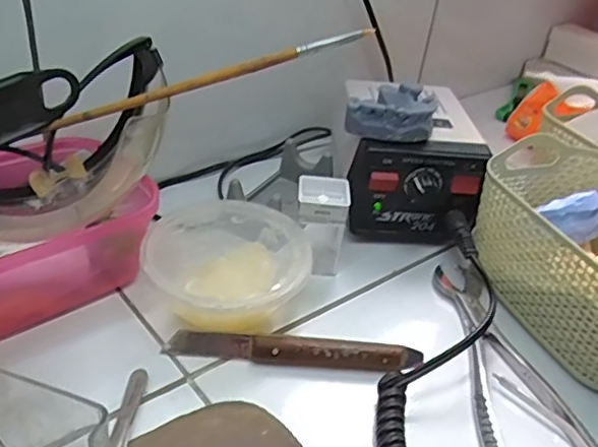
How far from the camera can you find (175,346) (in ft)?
1.171

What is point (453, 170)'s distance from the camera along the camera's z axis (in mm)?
436

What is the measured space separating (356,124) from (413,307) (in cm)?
18.5

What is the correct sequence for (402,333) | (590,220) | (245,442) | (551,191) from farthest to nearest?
(402,333) > (551,191) > (590,220) > (245,442)

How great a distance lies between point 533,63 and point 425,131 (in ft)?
1.468

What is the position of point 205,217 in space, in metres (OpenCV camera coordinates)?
(-0.069, -0.004, 0.452)

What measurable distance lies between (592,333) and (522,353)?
1.82 inches

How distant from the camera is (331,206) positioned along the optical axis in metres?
0.401

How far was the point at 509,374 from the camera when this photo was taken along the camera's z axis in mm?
375

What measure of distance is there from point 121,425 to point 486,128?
0.601 m

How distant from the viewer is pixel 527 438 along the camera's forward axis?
35.4 cm

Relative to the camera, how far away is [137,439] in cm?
30.6

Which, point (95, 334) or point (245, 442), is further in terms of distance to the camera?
point (95, 334)

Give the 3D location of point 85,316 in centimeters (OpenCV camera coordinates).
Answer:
(-13.3, 5.8, 38.1)

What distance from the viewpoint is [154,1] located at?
572 millimetres

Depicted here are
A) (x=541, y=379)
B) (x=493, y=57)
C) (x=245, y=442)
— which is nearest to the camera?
(x=245, y=442)

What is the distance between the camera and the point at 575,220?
41.4 cm

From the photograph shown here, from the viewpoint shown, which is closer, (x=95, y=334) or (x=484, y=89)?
(x=95, y=334)

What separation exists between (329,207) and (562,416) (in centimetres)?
18.4

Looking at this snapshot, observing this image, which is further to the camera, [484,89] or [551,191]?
[484,89]

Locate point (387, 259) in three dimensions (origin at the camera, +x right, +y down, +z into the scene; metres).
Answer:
(0.066, 0.027, 0.451)

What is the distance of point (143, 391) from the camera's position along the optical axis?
1.084ft

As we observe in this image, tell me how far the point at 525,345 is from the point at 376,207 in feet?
0.460
